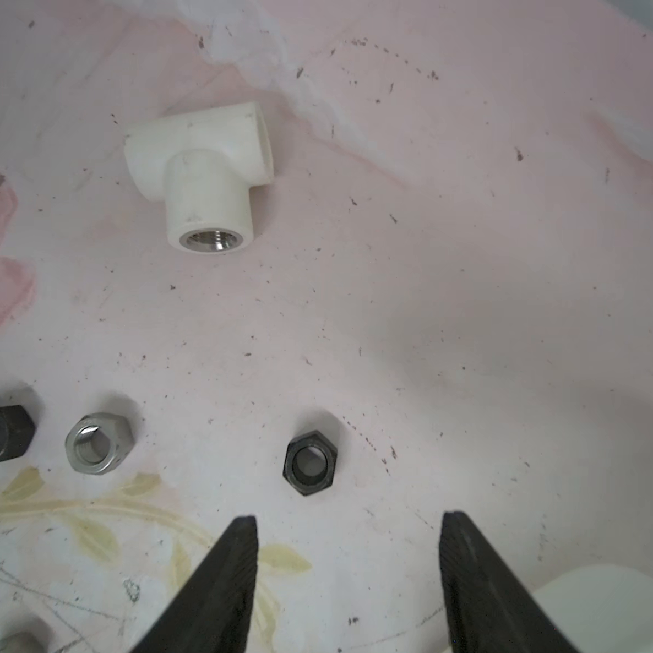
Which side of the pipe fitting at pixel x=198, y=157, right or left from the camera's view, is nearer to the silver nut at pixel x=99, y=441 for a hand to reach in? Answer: left
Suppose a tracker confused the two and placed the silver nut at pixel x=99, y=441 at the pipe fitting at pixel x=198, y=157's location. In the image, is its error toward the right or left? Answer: right
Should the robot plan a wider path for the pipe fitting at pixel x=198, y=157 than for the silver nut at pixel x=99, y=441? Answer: yes
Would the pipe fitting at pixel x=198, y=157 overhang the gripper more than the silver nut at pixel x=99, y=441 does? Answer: yes
